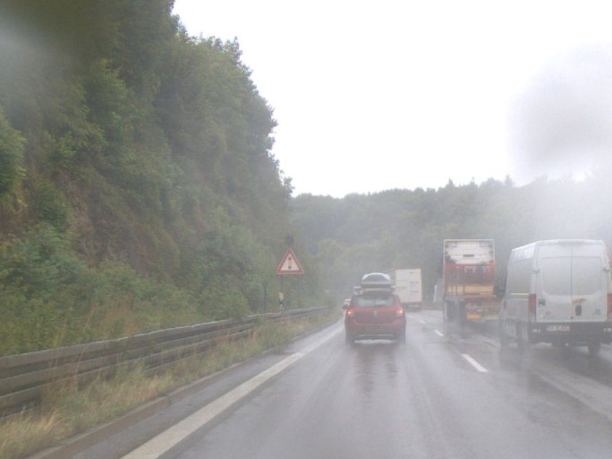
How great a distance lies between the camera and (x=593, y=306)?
81.8 ft

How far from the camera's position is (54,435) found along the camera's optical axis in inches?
407

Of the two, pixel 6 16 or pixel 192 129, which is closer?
pixel 6 16

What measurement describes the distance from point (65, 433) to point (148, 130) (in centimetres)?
4065

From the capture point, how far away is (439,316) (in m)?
42.6

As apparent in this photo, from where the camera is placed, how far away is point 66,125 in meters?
42.0

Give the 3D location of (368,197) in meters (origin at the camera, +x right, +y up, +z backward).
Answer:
(2.71, 1.32, -49.35)

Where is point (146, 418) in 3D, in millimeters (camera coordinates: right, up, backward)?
(-1833, -2079, -13371)

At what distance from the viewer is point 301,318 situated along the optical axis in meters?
49.2

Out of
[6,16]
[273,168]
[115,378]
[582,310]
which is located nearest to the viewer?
[115,378]

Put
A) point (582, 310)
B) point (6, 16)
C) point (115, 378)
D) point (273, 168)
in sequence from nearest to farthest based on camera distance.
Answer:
point (115, 378)
point (582, 310)
point (6, 16)
point (273, 168)

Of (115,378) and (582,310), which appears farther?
(582,310)

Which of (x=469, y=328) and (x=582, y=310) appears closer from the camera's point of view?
(x=582, y=310)

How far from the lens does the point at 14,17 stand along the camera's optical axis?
40332 mm

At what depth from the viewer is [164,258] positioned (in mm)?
45204

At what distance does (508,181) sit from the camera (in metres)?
42.4

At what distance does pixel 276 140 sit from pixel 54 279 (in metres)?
23.1

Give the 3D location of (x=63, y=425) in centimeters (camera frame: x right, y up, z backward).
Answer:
(-221, -170, -1063)

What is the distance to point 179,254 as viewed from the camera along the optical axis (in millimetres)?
46004

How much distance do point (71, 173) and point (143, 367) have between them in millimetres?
26902

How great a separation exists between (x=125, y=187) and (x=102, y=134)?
2343mm

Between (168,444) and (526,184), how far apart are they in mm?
40862

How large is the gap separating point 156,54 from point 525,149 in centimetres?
1740
